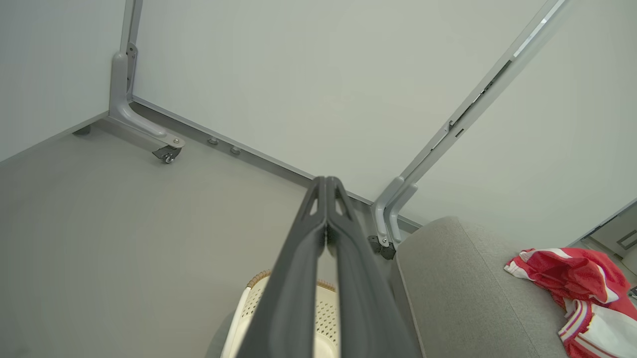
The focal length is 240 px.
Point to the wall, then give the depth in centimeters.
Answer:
[323,75], 72.2 centimeters

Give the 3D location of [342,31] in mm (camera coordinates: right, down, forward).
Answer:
(64, -382, 659)

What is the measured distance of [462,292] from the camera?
0.516 m

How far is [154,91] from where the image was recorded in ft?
2.447

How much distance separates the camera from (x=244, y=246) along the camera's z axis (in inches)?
25.42

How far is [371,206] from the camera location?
3.252 ft

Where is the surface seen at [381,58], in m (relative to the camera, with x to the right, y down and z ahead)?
(0.181, -0.327, 0.699)

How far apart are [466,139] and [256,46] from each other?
0.746 m

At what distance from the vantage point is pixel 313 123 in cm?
80.7

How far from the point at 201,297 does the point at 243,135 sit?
50.6 centimetres

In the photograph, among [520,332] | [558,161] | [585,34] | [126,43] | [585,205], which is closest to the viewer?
[520,332]

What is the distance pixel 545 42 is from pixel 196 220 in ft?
3.590

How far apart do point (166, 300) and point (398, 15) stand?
0.865m

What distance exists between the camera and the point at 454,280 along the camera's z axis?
1.786ft

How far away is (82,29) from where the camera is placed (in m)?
0.451

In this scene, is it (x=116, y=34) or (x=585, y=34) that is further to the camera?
(x=585, y=34)

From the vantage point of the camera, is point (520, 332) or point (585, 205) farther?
point (585, 205)

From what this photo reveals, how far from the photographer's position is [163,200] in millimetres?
632
